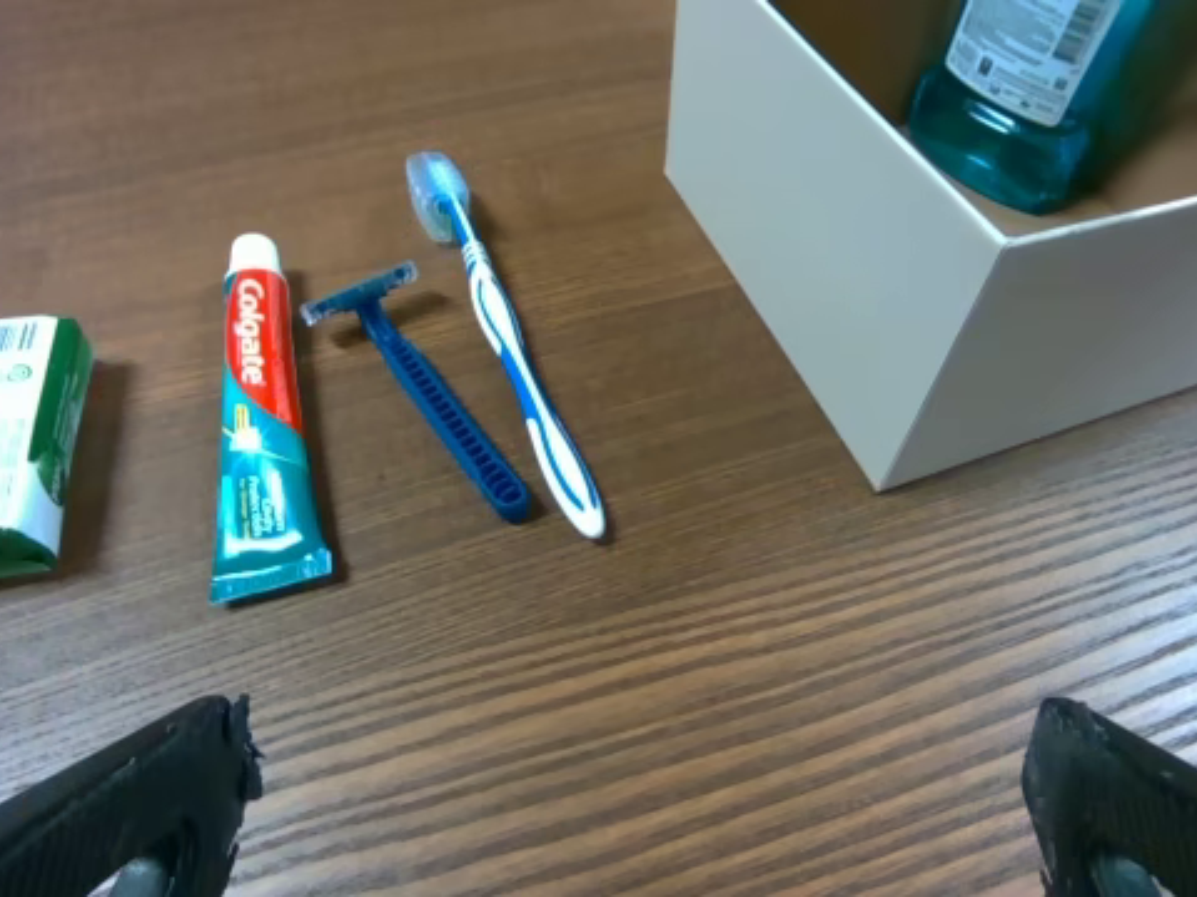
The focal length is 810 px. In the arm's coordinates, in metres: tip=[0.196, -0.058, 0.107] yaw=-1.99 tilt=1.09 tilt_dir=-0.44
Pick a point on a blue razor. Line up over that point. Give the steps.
Blue razor: pixel (482, 462)
Going straight down, the gripper lands at: (622, 890)
Gap right in the picture: about -0.047 m
Gap up in the picture: about 0.119 m
Picture right, in the arm's axes = (cos(yaw), sin(yaw)) = (cos(-1.99), sin(-1.99)) = (-0.407, -0.913)
Picture up, in the arm's axes = (-sin(yaw), cos(yaw)) = (0.913, -0.407)
Move = gap right * picture right + gap up * picture up = -0.047 * (-0.407, -0.913) + 0.119 * (0.913, -0.407) = (0.128, -0.006) m
New position = tip + move = (0.196, -0.058) + (0.128, -0.006) = (0.324, -0.064) m
Length of the move = sqrt(0.128^2 + (-0.006)^2) = 0.128 m
Lined up before moving (within 0.02 m)? 0.128 >= 0.02, so no
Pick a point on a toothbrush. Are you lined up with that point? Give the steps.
Toothbrush: pixel (437, 188)
Going straight down, the gripper lands at: (622, 890)
Gap right in the picture: about -0.077 m
Gap up in the picture: about 0.238 m
Picture right, in the arm's axes = (cos(yaw), sin(yaw)) = (cos(-1.99), sin(-1.99)) = (-0.407, -0.913)
Picture up, in the arm's axes = (-sin(yaw), cos(yaw)) = (0.913, -0.407)
Move = gap right * picture right + gap up * picture up = -0.077 * (-0.407, -0.913) + 0.238 * (0.913, -0.407) = (0.249, -0.027) m
New position = tip + move = (0.196, -0.058) + (0.249, -0.027) = (0.445, -0.085) m
Length of the move = sqrt(0.249^2 + (-0.027)^2) = 0.250 m
Lined up (within 0.02 m)? 0.250 >= 0.02, so no
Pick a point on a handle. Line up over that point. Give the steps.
Handle: pixel (559, 462)
Going straight down, the gripper lands at: (622, 890)
Gap right in the picture: about -0.022 m
Gap up in the picture: about 0.117 m
Picture right, in the arm's axes = (cos(yaw), sin(yaw)) = (cos(-1.99), sin(-1.99)) = (-0.407, -0.913)
Picture up, in the arm's axes = (-sin(yaw), cos(yaw)) = (0.913, -0.407)
Move = gap right * picture right + gap up * picture up = -0.022 * (-0.407, -0.913) + 0.117 * (0.913, -0.407) = (0.116, -0.028) m
New position = tip + move = (0.196, -0.058) + (0.116, -0.028) = (0.312, -0.086) m
Length of the move = sqrt(0.116^2 + (-0.028)^2) = 0.119 m
Lined up before moving (within 0.02 m)? 0.119 >= 0.02, so no
